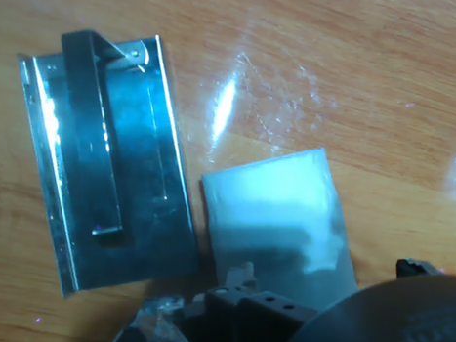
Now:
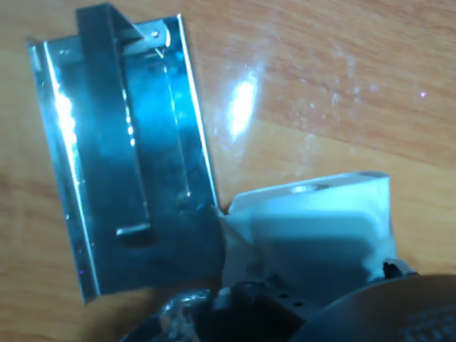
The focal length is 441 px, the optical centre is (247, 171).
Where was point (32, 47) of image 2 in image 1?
[22, 61]
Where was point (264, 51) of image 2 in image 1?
[235, 70]
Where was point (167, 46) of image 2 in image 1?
[146, 64]
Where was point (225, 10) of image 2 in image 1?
[200, 32]
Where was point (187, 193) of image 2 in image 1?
[163, 198]
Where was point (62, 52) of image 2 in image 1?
[49, 67]
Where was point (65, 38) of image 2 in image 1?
[53, 55]
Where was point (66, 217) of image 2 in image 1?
[50, 217]
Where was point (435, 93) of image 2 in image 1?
[389, 111]
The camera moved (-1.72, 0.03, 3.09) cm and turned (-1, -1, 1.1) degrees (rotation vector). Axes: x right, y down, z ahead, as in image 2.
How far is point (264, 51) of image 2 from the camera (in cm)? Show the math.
Same point in image 1: (235, 70)
Lens distortion: small
Without the rotation = (235, 70) rotated by (1, 1, -1.1) degrees = (241, 62)
Disparity in x = 241 - 264 = -23 px
Pixels from centre = 241 - 247 = -6 px
Depth = (focal length * move right - pixels from centre * move ahead) / disparity = (441 * (-1.72) - (-6) * 3.09) / (-23) = (-758.52 - (-18.54)) / (-23) = -739.98 / (-23) = 32.2 cm
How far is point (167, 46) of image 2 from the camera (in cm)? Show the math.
Same point in image 1: (146, 64)
Lens distortion: small
Without the rotation = (146, 64) rotated by (1, 1, -1.1) degrees = (152, 58)
Disparity in x = 152 - 167 = -15 px
Pixels from centre = 152 - 247 = -95 px
Depth = (focal length * move right - pixels from centre * move ahead) / disparity = (441 * (-1.72) - (-95) * 3.09) / (-15) = (-758.52 - (-293.55)) / (-15) = -464.97 / (-15) = 31.0 cm
